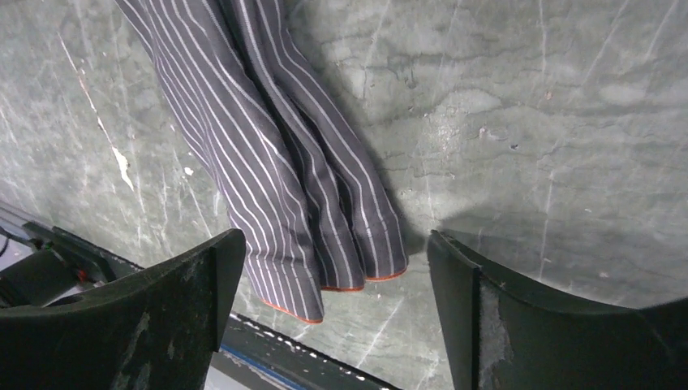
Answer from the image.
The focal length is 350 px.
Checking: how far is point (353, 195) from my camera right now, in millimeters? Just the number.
145
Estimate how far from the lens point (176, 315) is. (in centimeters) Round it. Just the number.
9
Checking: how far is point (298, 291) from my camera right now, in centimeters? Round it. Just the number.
15
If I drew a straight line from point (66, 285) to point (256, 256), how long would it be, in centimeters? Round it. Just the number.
42
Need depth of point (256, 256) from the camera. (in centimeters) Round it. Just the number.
17
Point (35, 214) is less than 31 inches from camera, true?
yes
